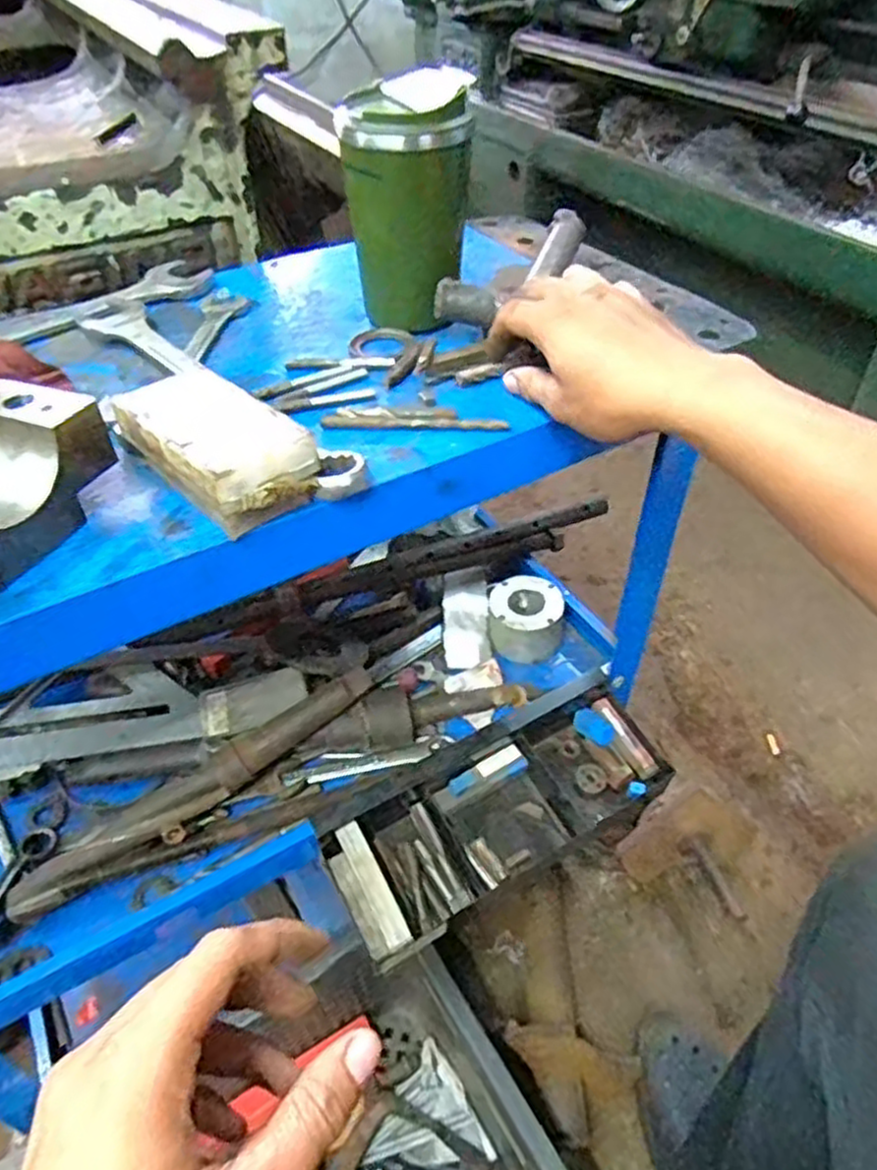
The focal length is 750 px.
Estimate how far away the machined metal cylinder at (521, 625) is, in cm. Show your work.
Edge pixels: (526, 575), (526, 664)
Actual span ≈ 9.2 cm
Span in pixels = 664 − 575 = 89 px
Distance from the camera = focal length × actual span ÷ span in pixels = 750 × 9.2 ÷ 89 = 77.5 cm
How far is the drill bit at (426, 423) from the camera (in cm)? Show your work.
Edge pixels: (321, 420), (509, 427)
Actual span ≈ 11.3 cm
Span in pixels = √((509 − 321)² + (427 − 420)²) = 188 px
Distance from the camera = focal length × actual span ÷ span in pixels = 750 × 11.3 ÷ 188 = 45.1 cm
